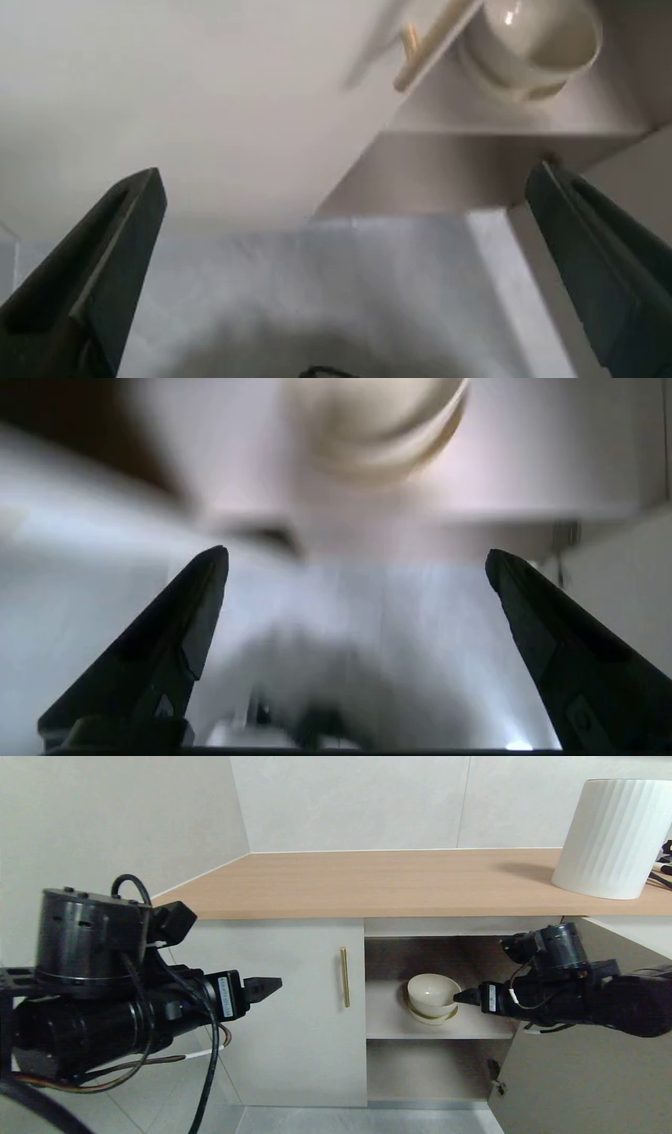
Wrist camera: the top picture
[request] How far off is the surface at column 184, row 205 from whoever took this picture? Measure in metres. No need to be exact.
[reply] Approximately 0.58 metres.
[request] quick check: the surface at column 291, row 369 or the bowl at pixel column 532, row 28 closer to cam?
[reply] The bowl at pixel column 532, row 28.
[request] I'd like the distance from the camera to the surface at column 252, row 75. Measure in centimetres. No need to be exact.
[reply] Approximately 34 centimetres.
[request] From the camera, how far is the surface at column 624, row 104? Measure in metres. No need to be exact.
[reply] Approximately 0.63 metres.
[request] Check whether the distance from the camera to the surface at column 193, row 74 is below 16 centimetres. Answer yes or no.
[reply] No.
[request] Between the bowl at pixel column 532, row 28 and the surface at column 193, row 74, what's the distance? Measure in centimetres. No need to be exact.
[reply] Approximately 45 centimetres.
